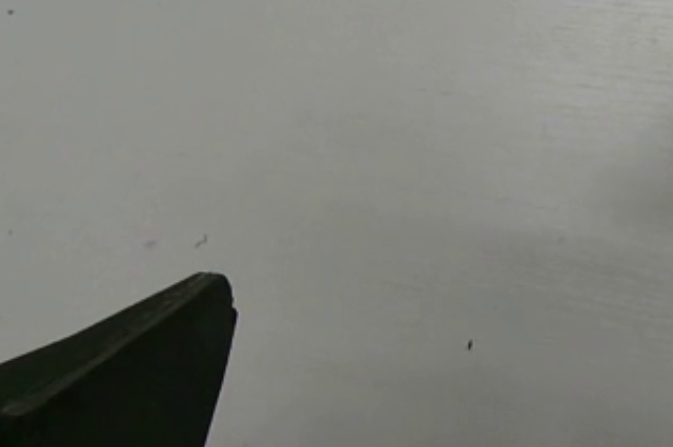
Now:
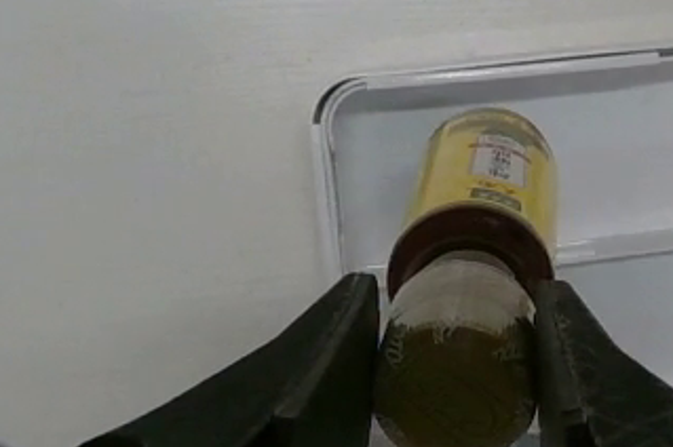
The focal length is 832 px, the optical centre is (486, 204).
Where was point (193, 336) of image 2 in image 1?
[667, 197]
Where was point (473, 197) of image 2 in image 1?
moved
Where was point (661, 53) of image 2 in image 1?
out of view
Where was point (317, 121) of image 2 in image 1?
out of view
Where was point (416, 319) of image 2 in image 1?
moved
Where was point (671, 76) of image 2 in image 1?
out of view
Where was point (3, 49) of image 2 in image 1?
out of view
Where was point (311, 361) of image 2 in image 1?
on the gripper
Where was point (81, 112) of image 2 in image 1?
out of view
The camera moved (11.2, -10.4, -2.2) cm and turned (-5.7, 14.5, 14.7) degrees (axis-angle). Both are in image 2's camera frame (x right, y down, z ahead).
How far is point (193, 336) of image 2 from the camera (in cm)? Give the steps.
In image 1: (667, 197)
Lens distortion: small
Without the rotation = (667, 197) rotated by (5.7, -14.5, -14.7) degrees = (438, 97)
Shift in x = 438 − 193 = 245 px
Pixels from centre = 438 − 486 = -48 px
Depth = (focal length × move right − pixels from centre × move ahead) / shift = (832 × 11.2 − (-48) × (-2.2)) / 245 = (9318.4 − 105.6) / 245 = 9212.8 / 245 = 37.6 cm
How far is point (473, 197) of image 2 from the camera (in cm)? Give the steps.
In image 1: it moved, so can't triangulate
Estimated depth ≈ 17.2 cm
